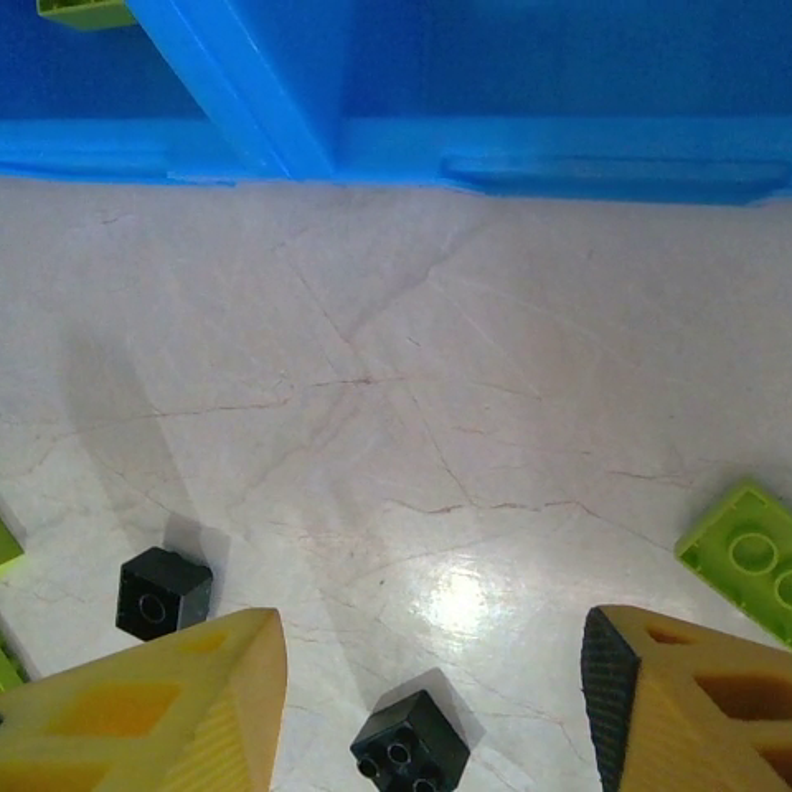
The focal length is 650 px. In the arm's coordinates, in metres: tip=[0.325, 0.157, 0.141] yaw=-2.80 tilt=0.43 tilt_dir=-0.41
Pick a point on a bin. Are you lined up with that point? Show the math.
Bin: at (565, 149)
Where the gripper would land: (558, 439)
Error right in the picture ≈ 0.008 m
Error up in the picture ≈ 0.079 m
Picture right, in the arm's axes = (cos(yaw), sin(yaw)) = (cos(-2.80), sin(-2.80)) = (-0.942, -0.335)
Picture up, in the arm's axes = (-sin(yaw), cos(yaw)) = (0.335, -0.942)
Move = error right * picture right + error up * picture up = 0.008 * (-0.942, -0.335) + 0.079 * (0.335, -0.942) = (0.019, -0.077) m
Target = tip + move = (0.325, 0.157) + (0.019, -0.077) = (0.344, 0.080) m
Length of the move = sqrt(0.019^2 + (-0.077)^2) = 0.079 m
Lined up (within 0.02 m)? 0.079 >= 0.02, so no
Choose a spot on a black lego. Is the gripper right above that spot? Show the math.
Black lego: at (411, 743)
Where the gripper would land: (558, 439)
Error right in the picture ≈ -0.049 m
Error up in the picture ≈ -0.115 m
Picture right, in the arm's axes = (cos(yaw), sin(yaw)) = (cos(-2.80), sin(-2.80)) = (-0.942, -0.335)
Picture up, in the arm's axes = (-sin(yaw), cos(yaw)) = (0.335, -0.942)
Move = error right * picture right + error up * picture up = -0.049 * (-0.942, -0.335) + (-0.115) * (0.335, -0.942) = (0.008, 0.125) m
Target = tip + move = (0.325, 0.157) + (0.008, 0.125) = (0.333, 0.282) m
Length of the move = sqrt(0.008^2 + 0.125^2) = 0.125 m
Lined up (within 0.02 m)? 0.125 >= 0.02, so no
